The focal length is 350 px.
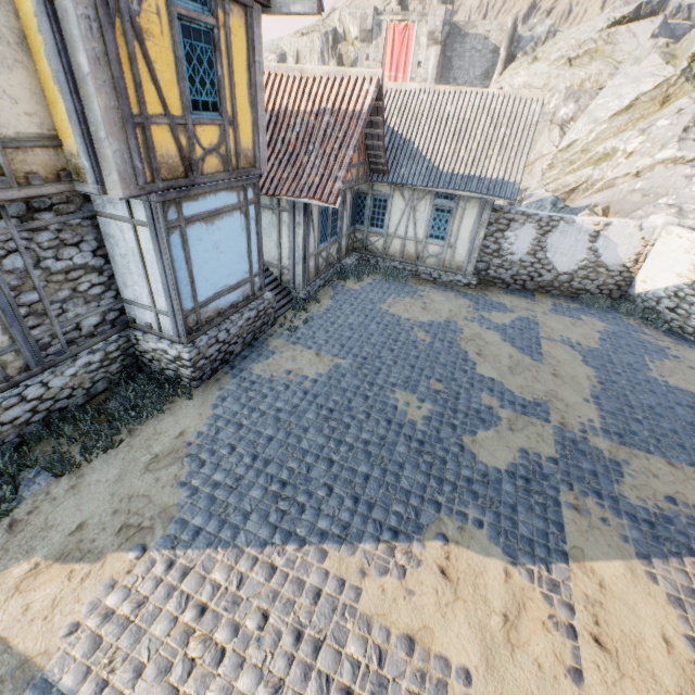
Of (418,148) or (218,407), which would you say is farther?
(418,148)

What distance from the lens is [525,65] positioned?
1373 inches

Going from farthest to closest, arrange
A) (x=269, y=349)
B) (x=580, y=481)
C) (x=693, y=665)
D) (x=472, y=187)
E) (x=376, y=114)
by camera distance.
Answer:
(x=472, y=187) > (x=376, y=114) > (x=269, y=349) > (x=580, y=481) > (x=693, y=665)

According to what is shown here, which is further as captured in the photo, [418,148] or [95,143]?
[418,148]

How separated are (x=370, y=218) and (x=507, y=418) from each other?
9672 millimetres

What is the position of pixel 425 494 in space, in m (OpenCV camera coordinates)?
(1.35, 2.56, 6.05)

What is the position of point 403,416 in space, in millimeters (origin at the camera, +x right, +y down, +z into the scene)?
(1222, 1507, 7594)

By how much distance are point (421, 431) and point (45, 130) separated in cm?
797

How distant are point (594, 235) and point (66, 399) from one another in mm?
16466

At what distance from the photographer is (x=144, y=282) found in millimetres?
6949

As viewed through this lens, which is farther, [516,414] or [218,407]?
[516,414]

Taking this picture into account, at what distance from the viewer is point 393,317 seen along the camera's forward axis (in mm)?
11297

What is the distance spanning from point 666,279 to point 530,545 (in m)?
12.2

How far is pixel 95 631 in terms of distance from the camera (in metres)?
4.16

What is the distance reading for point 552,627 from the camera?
4582mm

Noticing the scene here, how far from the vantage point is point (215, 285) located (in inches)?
307

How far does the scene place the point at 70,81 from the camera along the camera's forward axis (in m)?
4.62

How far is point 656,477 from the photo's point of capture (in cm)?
679

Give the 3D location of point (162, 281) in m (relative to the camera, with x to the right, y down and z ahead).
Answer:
(-3.56, -1.26, 6.68)

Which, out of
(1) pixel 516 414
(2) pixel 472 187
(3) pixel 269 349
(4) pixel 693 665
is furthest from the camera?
(2) pixel 472 187

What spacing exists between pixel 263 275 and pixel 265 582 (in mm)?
7068

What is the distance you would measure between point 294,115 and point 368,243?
575 cm

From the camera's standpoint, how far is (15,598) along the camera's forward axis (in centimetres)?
436
